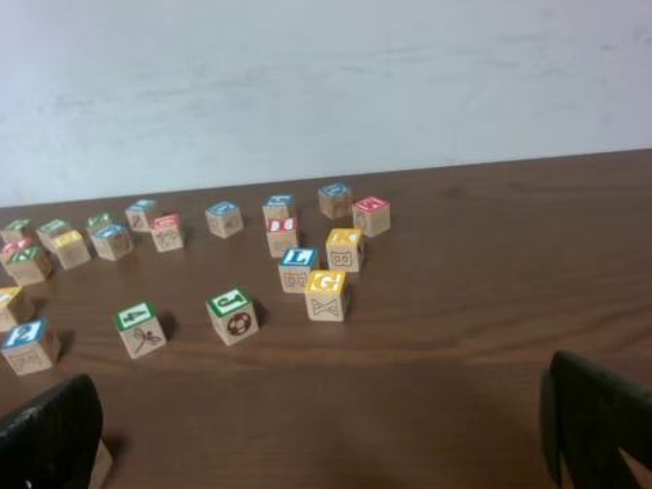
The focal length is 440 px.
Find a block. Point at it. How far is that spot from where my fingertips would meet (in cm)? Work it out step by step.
Where the fingertips would meet: at (308, 404), depth ≈ 9.5 cm
Block: at (230, 306), depth ≈ 35.0 cm
Forward = object depth - fingertip depth = 35.0 - 9.5 = 25.5 cm
Right of the fingertips ≈ -6.3 cm
Down from the fingertips ≈ 1.6 cm
Total distance = sqrt(forward^2 + right^2 + down^2) = sqrt(25.5^2 + (-6.3)^2 + 1.6^2) = 26.3 cm
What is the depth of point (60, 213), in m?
0.640
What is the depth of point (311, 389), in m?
0.308
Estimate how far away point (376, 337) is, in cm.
34.1
